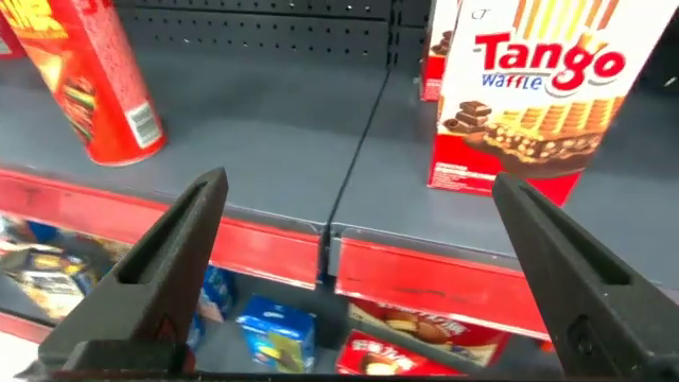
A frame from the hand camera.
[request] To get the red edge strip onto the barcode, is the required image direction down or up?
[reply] up
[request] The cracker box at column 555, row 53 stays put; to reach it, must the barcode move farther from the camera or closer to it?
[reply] closer
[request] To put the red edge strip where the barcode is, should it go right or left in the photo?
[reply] left
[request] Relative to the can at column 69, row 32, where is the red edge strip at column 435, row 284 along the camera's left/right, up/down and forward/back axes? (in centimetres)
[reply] 25.7 centimeters right; 17.6 centimeters down; 1.7 centimeters back
